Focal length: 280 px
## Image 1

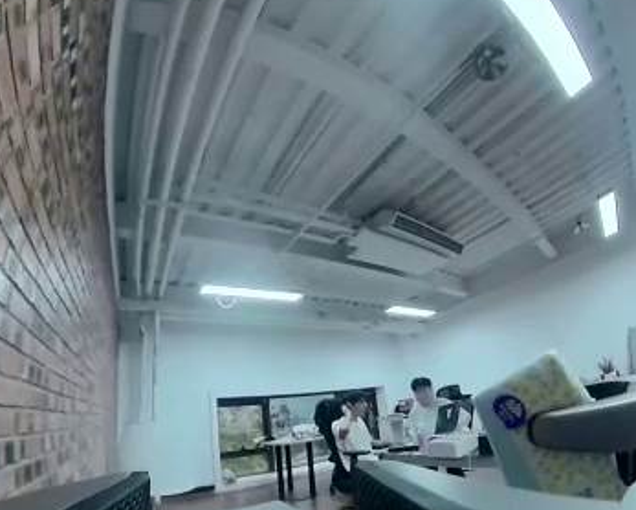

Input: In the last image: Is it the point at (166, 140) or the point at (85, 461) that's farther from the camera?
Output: the point at (166, 140)
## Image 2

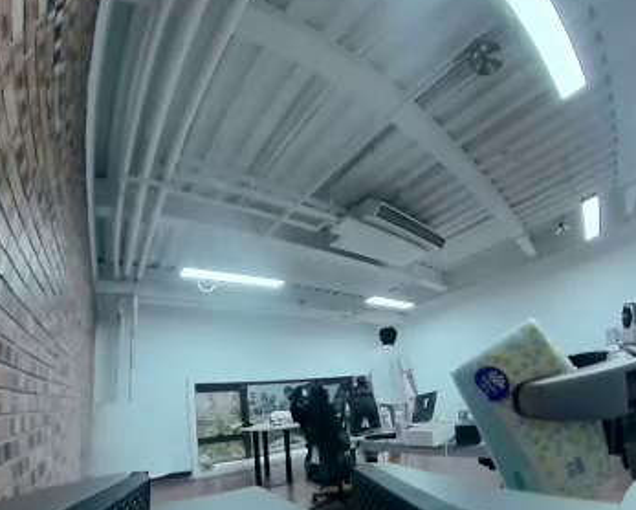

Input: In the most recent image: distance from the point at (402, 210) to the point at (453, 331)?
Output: 2.5 meters
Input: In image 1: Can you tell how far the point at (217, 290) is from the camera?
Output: 2.6 meters
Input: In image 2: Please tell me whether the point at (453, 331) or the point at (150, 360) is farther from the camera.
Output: the point at (453, 331)
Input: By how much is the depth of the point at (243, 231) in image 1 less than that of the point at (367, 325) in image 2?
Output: 3.0 meters
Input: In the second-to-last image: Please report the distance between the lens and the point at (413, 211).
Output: 3.0 meters
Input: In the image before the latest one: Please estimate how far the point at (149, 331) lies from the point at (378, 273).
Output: 3.0 meters
